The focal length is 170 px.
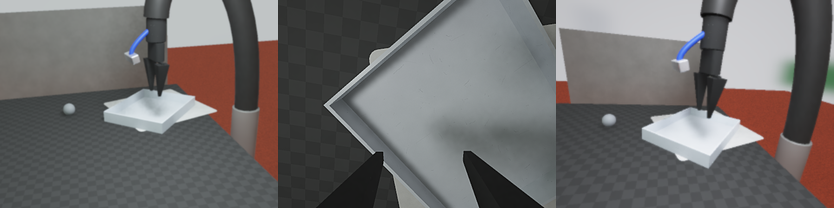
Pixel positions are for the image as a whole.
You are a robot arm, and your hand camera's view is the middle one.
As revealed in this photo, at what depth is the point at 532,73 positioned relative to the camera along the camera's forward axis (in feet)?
0.676

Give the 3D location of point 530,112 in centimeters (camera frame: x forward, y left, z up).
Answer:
(22.0, -14.6, -1.2)

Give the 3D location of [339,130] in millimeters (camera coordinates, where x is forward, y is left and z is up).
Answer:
(227, 103, -35)

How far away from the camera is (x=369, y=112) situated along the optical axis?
218 mm

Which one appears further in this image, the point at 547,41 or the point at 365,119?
the point at 365,119

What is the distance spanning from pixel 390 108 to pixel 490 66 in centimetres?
13.1

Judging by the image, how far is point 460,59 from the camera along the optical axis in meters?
0.201

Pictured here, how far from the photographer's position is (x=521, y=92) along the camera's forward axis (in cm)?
21.2

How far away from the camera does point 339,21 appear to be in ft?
0.631

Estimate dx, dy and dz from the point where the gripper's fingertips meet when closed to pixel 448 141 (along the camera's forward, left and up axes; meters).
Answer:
(0.099, -0.037, -0.010)

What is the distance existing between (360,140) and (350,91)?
0.061 m

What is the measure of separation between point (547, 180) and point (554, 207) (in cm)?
7.1

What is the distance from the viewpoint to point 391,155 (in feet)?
0.735

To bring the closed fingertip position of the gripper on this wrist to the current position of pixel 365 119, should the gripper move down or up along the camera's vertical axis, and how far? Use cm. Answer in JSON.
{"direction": "up", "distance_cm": 2.0}

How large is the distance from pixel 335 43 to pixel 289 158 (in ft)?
0.570

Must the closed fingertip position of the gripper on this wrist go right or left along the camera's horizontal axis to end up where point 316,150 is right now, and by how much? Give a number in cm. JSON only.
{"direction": "left", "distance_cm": 14.3}

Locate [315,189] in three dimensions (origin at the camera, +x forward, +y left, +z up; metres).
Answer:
(0.252, 0.150, -0.126)

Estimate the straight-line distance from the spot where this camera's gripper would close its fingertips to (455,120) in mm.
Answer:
103

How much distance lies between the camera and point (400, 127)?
22.4cm

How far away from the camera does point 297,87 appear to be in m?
0.212

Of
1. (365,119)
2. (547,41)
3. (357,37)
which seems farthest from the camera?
(365,119)

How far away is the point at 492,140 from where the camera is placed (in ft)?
0.754

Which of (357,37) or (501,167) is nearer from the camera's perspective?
(357,37)

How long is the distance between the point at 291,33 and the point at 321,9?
0.146 feet

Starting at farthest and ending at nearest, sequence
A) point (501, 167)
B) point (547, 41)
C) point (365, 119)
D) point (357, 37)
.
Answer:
1. point (501, 167)
2. point (365, 119)
3. point (357, 37)
4. point (547, 41)

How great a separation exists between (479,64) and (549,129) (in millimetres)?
131
